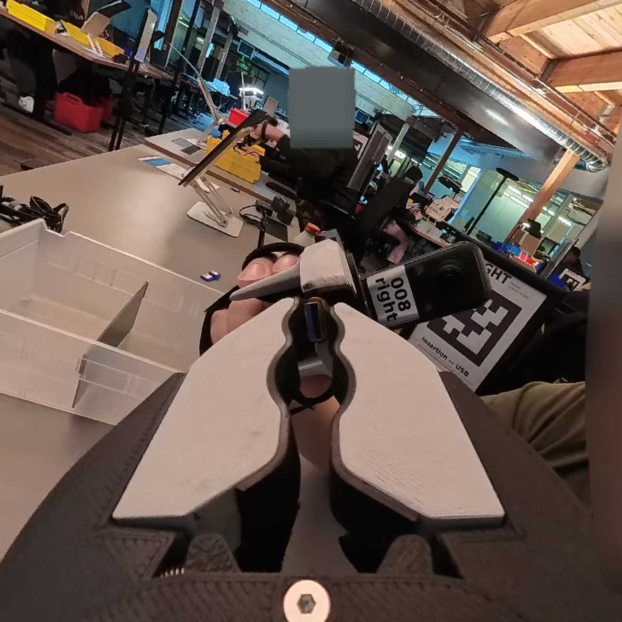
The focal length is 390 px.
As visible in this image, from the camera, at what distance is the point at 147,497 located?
0.066 metres

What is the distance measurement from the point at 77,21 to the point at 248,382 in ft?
19.238

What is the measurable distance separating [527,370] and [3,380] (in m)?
1.017

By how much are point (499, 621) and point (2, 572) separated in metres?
0.069

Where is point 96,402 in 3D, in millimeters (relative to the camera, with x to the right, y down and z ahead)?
(-213, 95, 396)

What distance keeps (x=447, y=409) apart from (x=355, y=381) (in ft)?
0.069

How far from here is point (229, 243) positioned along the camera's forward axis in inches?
47.31

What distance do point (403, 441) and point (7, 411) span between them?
43.1 cm

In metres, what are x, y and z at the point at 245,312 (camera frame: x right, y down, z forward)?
(-0.038, 0.002, 0.236)

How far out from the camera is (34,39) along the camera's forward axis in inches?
144.51

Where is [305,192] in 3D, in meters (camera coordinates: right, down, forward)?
(-0.017, -0.634, 2.203)

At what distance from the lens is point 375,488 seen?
2.61 inches

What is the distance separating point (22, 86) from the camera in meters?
3.791

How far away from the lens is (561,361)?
3.043ft

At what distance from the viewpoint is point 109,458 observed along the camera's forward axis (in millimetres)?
73

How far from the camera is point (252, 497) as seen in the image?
0.067 meters

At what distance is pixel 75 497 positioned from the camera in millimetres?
66
